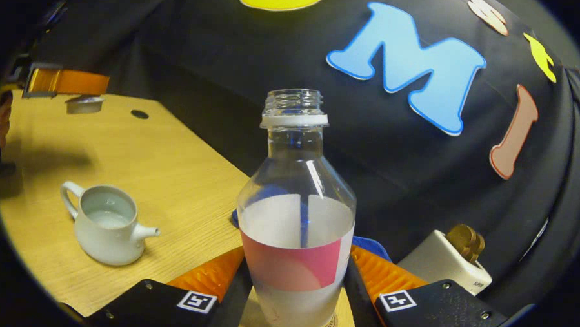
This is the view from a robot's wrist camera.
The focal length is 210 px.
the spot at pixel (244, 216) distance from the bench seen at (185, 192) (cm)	24
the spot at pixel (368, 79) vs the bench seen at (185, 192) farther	spot at pixel (368, 79)
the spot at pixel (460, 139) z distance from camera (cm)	31
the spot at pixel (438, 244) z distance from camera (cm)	26
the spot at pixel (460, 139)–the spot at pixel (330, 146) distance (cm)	28
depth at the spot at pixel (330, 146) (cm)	39
